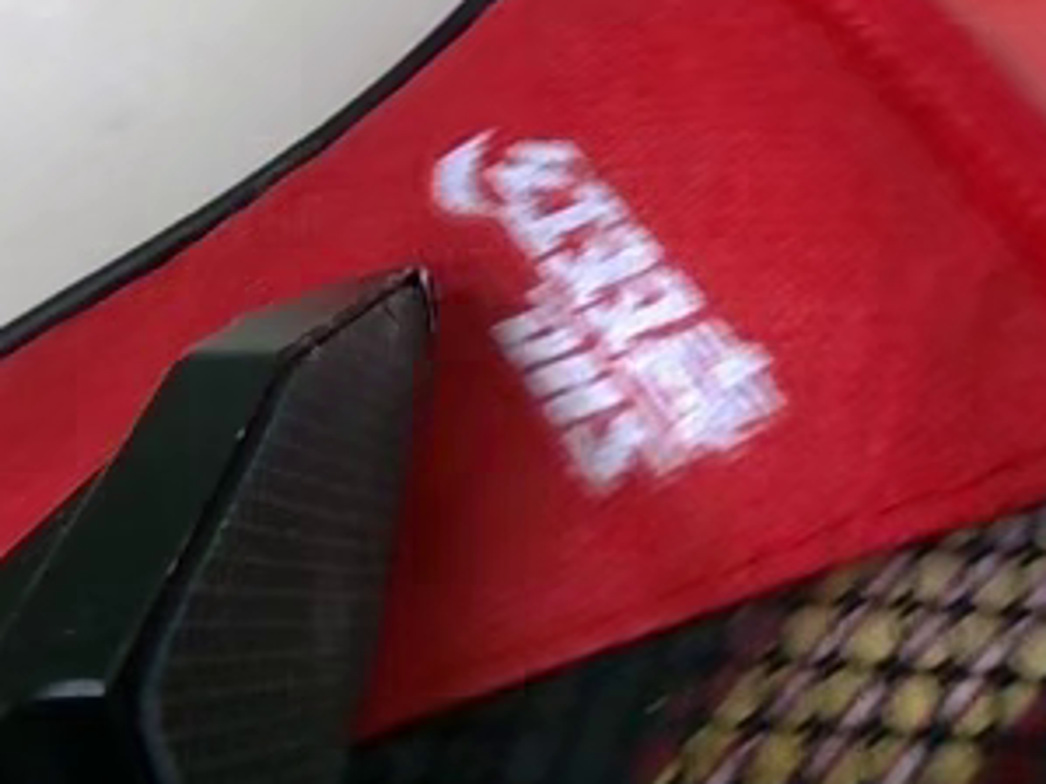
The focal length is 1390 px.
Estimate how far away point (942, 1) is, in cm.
11.6
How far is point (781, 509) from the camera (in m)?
0.097
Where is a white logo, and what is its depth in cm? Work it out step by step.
Position in the image: (645, 383)
Edge pixels: (508, 353), (664, 253)
Apparent size = √((664 − 508)² + (353 − 253)²) = 185 px
Real size ≈ 1.4 cm
Distance = focal length × real size ÷ apparent size = 1390 × 1.4 ÷ 185 = 10.5 cm
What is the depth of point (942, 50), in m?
0.107
